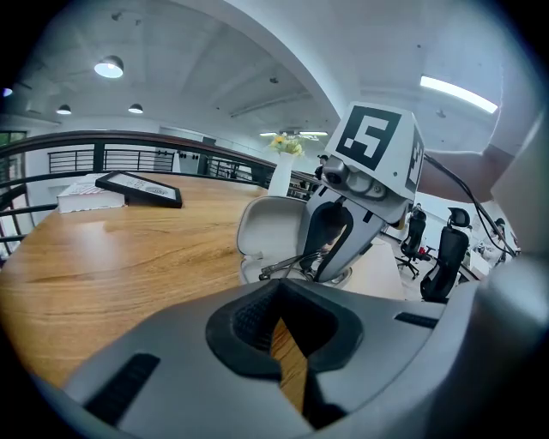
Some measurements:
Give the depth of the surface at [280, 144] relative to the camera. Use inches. 21.4 inches
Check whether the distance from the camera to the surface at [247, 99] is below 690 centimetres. yep
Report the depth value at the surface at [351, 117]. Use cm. 10.3 centimetres
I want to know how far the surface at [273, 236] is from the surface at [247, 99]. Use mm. 5391 millimetres
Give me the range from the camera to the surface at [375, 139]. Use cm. 8.7 centimetres
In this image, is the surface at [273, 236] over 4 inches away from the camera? yep
